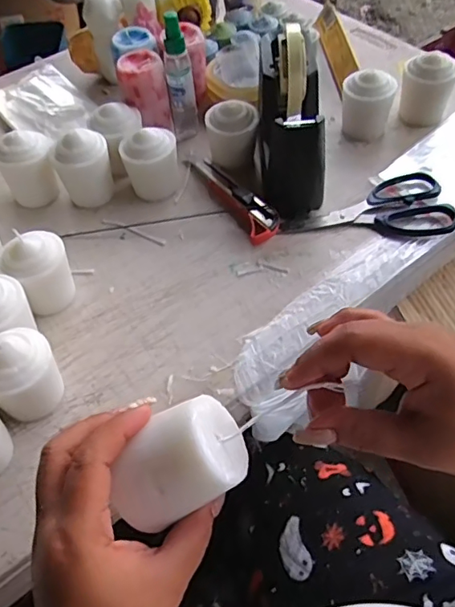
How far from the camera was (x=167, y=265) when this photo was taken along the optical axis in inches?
19.83

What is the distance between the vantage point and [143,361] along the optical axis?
1.434 feet

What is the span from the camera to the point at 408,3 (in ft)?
7.769

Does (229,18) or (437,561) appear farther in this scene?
(229,18)

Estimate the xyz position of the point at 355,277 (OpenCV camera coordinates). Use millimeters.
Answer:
(118, -24, 483)

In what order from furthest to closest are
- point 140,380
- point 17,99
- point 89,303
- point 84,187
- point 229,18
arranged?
point 229,18 → point 17,99 → point 84,187 → point 89,303 → point 140,380

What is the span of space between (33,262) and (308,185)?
26.8 centimetres

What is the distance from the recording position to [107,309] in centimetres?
47.5

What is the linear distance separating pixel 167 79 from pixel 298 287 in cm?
28.4

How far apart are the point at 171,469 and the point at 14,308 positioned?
22.2 cm

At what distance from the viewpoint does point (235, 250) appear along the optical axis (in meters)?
0.511

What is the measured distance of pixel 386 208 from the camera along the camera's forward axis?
527mm

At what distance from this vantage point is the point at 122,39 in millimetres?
591

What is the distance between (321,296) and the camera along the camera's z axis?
0.469 metres

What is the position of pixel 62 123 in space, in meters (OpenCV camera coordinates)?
(-0.202, -0.221, 0.639)

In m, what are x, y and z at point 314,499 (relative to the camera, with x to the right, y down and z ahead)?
(0.083, 0.188, 0.499)

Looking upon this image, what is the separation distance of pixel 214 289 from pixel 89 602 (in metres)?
0.299

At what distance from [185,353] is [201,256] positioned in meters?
0.112

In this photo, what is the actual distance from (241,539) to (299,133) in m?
0.393

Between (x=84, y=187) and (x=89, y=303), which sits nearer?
(x=89, y=303)

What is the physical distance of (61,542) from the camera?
0.228m

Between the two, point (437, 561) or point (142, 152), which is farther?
point (142, 152)

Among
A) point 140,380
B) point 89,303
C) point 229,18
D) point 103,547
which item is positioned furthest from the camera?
point 229,18
